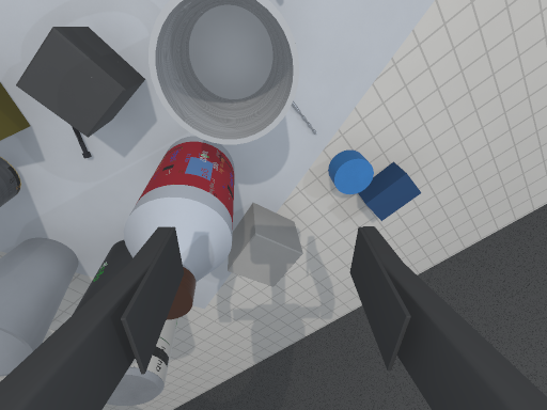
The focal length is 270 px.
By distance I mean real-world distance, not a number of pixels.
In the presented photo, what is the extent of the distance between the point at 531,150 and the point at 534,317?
0.299 metres

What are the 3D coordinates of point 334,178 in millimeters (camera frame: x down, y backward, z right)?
(-26, -266, 60)

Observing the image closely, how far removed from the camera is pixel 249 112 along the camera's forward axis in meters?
0.191

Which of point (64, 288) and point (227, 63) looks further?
point (64, 288)

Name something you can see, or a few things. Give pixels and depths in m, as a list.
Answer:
- cylinder (350, 172): 0.264 m
- bolt (82, 144): 0.241 m
- bottle (190, 208): 0.161 m
- block (389, 191): 0.275 m
- cup (31, 296): 0.242 m
- cube (264, 246): 0.260 m

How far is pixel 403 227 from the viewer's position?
341 mm

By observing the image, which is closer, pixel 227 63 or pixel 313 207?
pixel 227 63

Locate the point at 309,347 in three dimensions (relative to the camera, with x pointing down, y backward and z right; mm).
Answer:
(340, -651, 85)

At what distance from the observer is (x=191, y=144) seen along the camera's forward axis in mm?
233

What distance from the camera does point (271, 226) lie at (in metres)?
0.278

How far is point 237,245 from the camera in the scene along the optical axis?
28.1cm

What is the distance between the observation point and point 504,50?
9.42 inches

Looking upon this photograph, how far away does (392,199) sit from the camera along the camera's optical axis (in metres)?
0.280

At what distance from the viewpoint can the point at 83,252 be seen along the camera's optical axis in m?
0.311

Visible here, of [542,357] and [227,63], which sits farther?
[542,357]

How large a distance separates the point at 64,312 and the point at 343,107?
16.80 inches

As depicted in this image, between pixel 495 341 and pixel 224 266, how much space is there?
0.453m

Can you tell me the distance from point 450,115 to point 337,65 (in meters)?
0.128
